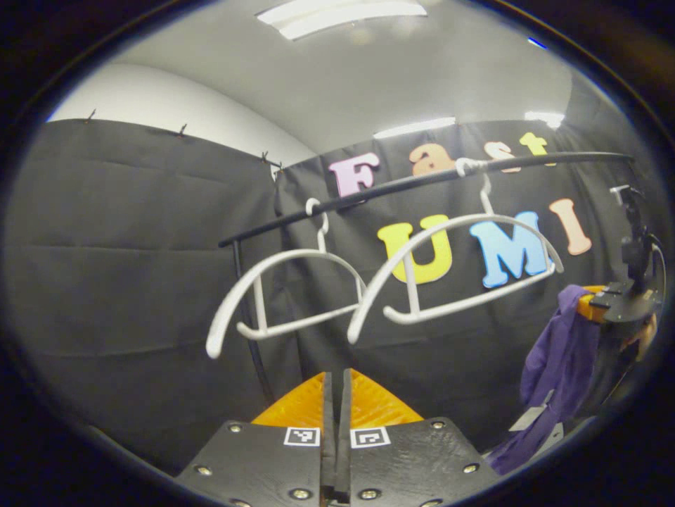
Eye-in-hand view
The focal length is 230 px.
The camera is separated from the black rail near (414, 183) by 284 mm.
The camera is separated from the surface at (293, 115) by 2176 mm.
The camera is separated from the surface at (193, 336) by 659 mm.
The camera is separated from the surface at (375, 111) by 2090 mm.
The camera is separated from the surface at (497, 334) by 657 mm.
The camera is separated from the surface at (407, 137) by 1080 mm.
